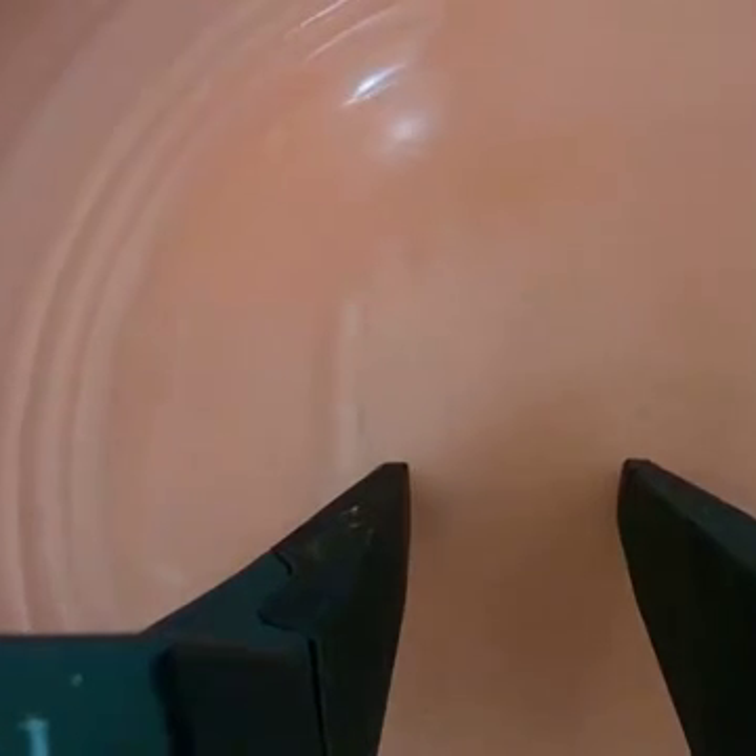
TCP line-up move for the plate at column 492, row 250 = Left 0.4 centimeters, up 3.7 centimeters.
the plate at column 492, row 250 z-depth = 11.4 centimeters.
